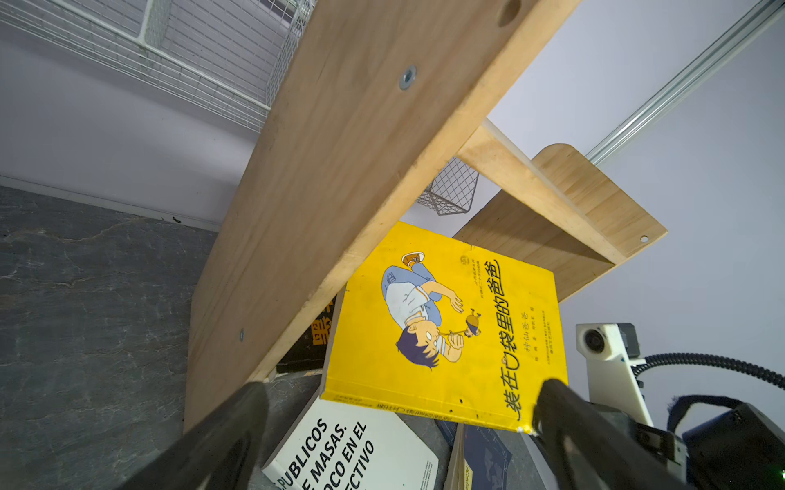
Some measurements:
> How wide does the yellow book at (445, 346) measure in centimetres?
14.4
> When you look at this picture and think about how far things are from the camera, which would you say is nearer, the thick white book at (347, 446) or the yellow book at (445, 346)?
yellow book
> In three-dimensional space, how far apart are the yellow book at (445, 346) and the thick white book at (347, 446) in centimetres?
26.6
